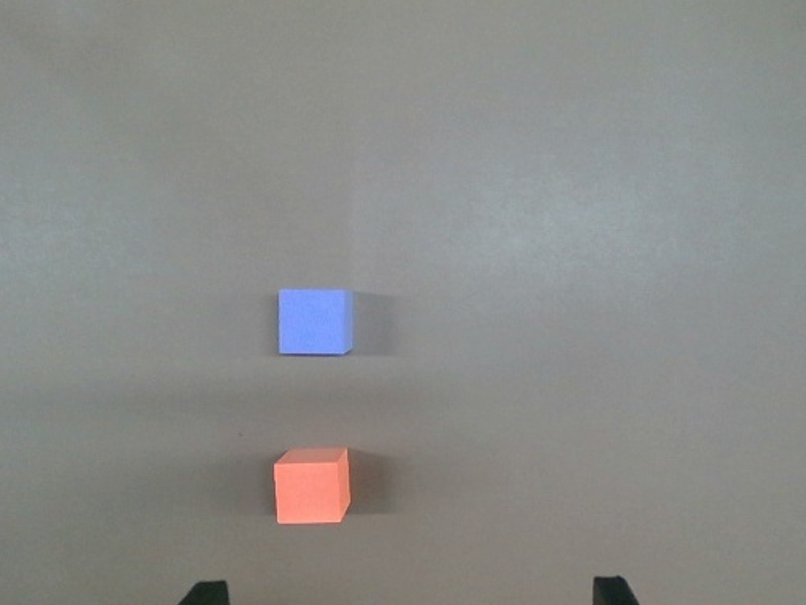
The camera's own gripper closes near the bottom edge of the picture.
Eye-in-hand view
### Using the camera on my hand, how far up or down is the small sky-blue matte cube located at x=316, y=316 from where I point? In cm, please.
Up: 5.8 cm

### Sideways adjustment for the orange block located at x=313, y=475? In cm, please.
Left: 11.9 cm

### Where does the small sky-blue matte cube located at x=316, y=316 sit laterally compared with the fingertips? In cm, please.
Left: 11.2 cm

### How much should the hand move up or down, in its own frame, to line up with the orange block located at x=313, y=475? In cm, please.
Down: 9.4 cm

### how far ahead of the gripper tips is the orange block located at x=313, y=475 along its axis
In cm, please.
41.9 cm

